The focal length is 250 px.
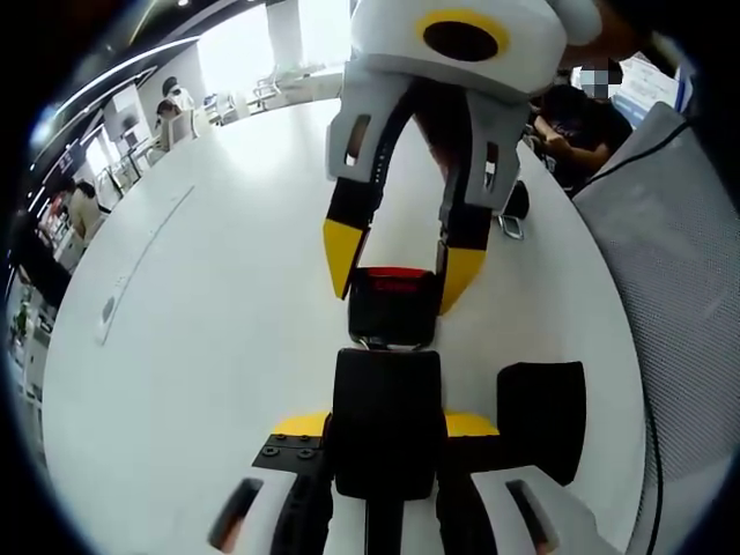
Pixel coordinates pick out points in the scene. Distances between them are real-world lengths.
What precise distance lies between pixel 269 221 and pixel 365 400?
0.602 ft

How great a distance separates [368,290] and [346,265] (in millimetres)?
18

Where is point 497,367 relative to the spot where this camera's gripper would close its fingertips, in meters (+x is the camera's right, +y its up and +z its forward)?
(0.066, 0.015, 0.015)

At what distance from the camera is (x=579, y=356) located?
0.427ft

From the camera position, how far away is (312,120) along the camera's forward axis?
1.234 ft

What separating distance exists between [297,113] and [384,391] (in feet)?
1.96

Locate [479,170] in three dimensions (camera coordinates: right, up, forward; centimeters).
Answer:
(4.8, 6.1, 10.3)

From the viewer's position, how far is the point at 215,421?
109 mm

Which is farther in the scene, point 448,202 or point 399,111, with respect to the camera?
point 448,202

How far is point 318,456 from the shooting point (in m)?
0.07

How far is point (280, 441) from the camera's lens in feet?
0.24

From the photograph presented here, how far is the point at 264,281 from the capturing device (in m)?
0.17

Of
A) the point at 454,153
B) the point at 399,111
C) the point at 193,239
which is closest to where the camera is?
the point at 399,111

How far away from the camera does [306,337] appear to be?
14.3 centimetres

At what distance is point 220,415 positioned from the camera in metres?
0.11

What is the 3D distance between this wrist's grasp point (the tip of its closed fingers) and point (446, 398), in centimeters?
3.3

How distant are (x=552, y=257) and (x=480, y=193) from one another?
0.413 feet

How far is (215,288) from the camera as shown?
6.43 inches

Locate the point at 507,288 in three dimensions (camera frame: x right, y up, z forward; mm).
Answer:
(91, 5, 161)

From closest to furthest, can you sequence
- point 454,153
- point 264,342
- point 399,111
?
point 399,111
point 454,153
point 264,342

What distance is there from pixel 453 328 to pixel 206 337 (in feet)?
0.56

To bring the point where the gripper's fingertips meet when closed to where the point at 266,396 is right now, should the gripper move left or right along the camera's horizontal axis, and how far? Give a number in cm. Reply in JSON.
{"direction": "left", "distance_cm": 7.0}

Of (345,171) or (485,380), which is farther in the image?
(485,380)

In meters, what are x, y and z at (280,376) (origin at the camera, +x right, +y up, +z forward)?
(-0.059, -0.048, 0.130)

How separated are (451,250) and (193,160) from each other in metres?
0.57

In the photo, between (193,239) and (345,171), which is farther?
(193,239)

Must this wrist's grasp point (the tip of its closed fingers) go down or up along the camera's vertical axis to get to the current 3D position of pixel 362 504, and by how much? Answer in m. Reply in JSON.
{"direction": "down", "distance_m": 0.052}
